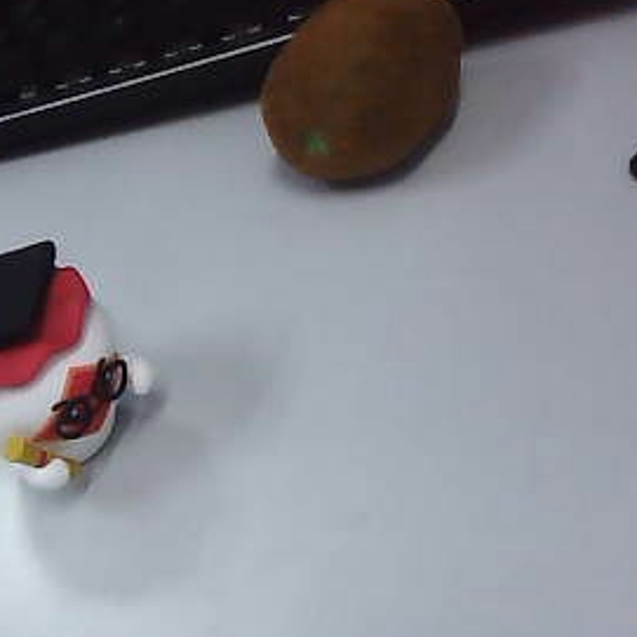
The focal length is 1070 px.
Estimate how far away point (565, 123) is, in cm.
33.9
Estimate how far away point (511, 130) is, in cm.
34.7
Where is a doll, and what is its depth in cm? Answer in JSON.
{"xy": [24, 358], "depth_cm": 26.9}
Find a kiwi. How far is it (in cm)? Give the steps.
Pixel: (360, 78)
Endpoints: (287, 165), (450, 2)
Span in the image = √((450 − 287)² + (165 − 2)²) = 231 px
Physical span ≈ 7.1 cm
Distance = focal length × physical span ÷ span in the image = 1070 × 7.1 ÷ 231 = 32.9 cm
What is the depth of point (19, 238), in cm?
40.4
